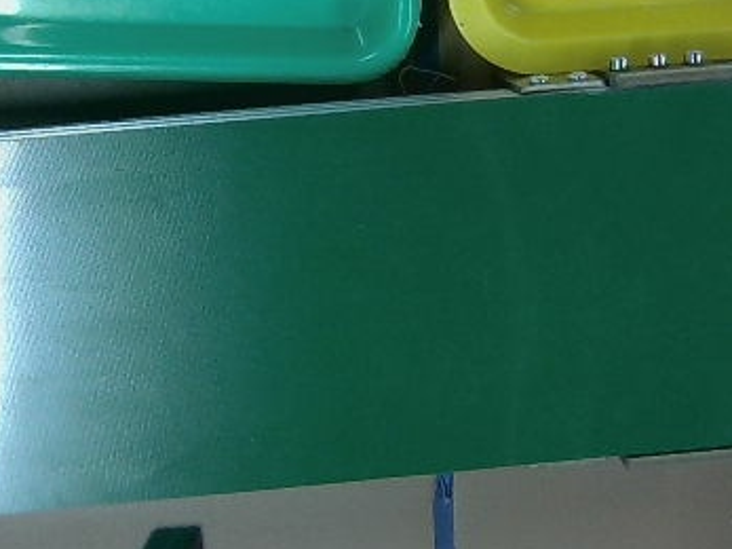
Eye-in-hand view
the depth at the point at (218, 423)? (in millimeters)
395 millimeters
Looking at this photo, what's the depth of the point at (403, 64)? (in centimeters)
41.8 centimeters
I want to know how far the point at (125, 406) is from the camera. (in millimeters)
394 millimeters
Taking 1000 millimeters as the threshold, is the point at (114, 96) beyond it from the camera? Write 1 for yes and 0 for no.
0
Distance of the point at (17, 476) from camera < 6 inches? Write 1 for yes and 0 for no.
0
